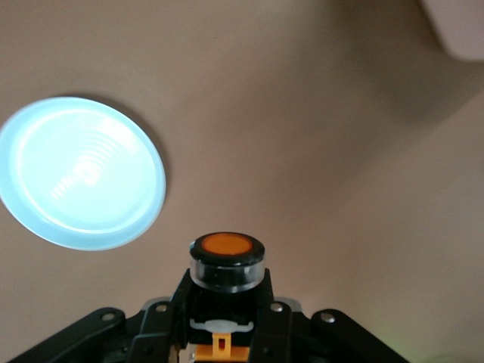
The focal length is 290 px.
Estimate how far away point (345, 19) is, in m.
0.34
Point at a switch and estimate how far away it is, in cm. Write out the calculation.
Location: (225, 261)
Opposite edges: (190, 263), (263, 263)
Apparent span = 263 - 190 = 73 px
True span ≈ 3.3 cm
Distance from the camera = focal length × true span / apparent span = 290 × 3.3 / 73 = 13.1 cm
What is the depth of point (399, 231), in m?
0.45
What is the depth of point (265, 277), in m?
0.15
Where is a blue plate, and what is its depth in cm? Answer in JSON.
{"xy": [79, 184], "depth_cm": 34.9}
